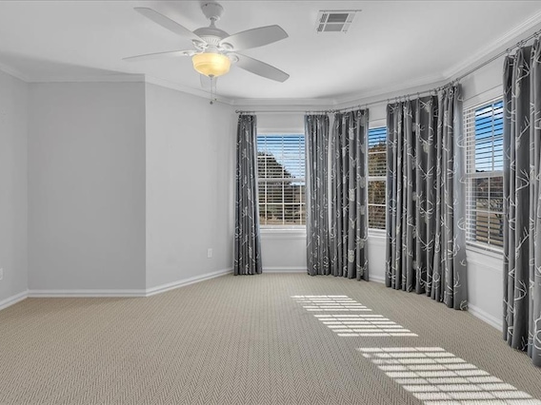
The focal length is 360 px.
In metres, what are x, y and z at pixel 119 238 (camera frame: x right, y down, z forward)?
(-1.78, 0.42, 4.22)

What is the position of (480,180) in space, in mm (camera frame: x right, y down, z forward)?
(2131, -227, 3664)

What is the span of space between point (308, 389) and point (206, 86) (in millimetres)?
2727

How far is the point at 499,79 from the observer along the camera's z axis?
10.7 feet

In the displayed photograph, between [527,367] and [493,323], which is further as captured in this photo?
[493,323]

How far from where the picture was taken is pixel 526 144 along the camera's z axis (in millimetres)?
2734

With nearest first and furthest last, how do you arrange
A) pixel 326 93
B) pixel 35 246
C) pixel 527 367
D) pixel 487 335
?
pixel 527 367 < pixel 487 335 < pixel 35 246 < pixel 326 93

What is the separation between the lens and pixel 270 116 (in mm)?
5410

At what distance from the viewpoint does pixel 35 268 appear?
418cm

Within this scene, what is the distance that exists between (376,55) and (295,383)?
3.05 m

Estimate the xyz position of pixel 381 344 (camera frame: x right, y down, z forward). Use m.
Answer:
(0.89, 1.15, 2.91)

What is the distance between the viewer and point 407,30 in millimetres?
3015

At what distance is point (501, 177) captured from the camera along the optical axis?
3322 millimetres

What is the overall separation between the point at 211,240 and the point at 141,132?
68.7 inches

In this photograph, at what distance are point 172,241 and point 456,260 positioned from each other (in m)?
3.27

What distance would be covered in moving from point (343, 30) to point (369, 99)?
215cm

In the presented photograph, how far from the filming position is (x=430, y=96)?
13.8 feet

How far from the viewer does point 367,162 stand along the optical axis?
5007 mm

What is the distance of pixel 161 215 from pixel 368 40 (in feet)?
9.83

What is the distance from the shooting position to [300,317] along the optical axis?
356 centimetres

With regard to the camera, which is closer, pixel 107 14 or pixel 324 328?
pixel 107 14

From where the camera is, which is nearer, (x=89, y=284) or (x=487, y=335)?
(x=487, y=335)

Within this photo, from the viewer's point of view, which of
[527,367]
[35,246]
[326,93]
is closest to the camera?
[527,367]
